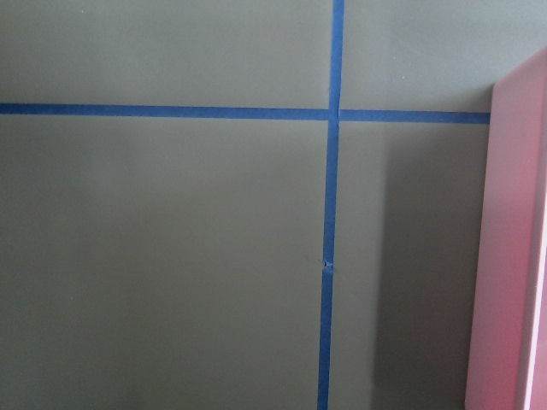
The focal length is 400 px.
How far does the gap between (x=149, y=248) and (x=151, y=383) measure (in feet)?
0.42

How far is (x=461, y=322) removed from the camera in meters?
0.35

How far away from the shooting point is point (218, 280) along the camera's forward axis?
1.194ft

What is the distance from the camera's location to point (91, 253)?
0.37 meters

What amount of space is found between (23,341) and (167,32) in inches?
12.52

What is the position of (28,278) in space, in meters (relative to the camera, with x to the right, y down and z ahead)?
(-0.231, 0.067, 0.373)

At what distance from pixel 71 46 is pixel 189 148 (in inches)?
5.51

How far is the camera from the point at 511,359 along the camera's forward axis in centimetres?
27.4

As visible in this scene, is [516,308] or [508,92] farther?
[508,92]

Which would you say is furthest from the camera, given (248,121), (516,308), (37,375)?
(37,375)

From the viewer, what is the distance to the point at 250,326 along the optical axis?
365mm

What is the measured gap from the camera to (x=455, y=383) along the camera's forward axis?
0.36 metres

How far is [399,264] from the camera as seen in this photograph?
355 millimetres

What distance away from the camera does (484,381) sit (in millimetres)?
318

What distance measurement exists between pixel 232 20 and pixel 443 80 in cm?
19.0

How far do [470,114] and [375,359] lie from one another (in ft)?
0.76

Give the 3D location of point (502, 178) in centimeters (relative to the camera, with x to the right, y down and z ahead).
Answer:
(17.7, -2.3, 30.8)

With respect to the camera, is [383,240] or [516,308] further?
[383,240]

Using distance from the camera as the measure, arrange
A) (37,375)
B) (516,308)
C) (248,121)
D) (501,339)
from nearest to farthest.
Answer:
1. (516,308)
2. (501,339)
3. (248,121)
4. (37,375)

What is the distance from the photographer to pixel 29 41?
0.36 meters

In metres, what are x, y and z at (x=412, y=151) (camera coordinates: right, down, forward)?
(0.121, -0.049, 0.347)

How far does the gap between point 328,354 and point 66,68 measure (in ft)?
1.15

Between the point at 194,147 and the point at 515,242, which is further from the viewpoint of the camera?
the point at 194,147
